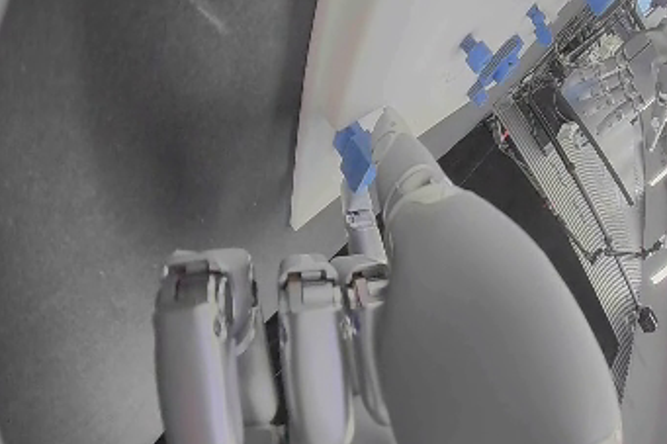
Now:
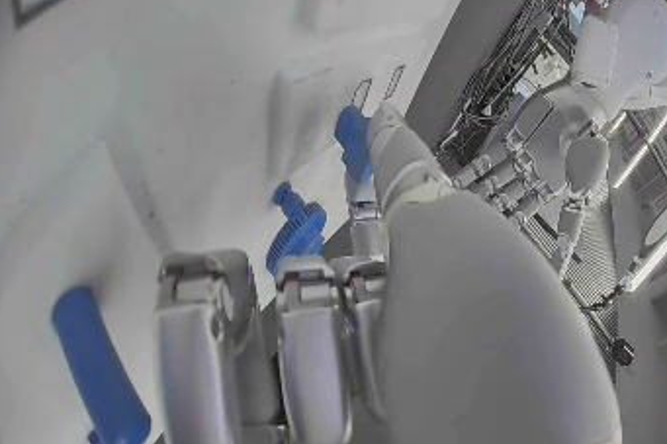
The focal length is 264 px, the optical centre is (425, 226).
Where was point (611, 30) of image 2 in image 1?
out of view
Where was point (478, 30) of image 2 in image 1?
out of view
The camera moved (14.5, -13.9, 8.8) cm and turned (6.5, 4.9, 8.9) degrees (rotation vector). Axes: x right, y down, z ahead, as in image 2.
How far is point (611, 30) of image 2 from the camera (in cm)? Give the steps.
In image 1: out of view, so can't triangulate
Depth by eye ≈ 16.1 cm
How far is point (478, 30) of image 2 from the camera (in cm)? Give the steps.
In image 1: out of view, so can't triangulate
Depth by eye ≈ 31.2 cm
